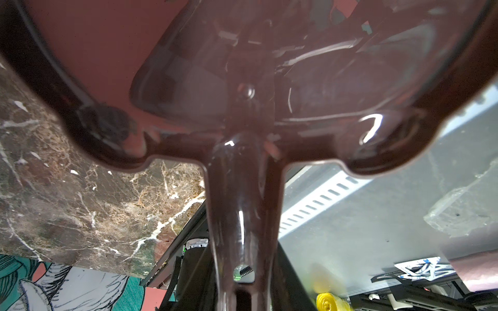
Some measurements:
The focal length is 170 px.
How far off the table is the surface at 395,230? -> about 0.0 cm
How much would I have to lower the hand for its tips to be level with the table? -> about 7.9 cm
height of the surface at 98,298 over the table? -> about 3.3 cm
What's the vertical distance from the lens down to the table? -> about 11.7 cm
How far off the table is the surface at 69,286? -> about 2.2 cm
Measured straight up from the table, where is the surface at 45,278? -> about 1.5 cm
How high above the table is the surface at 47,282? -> about 2.1 cm
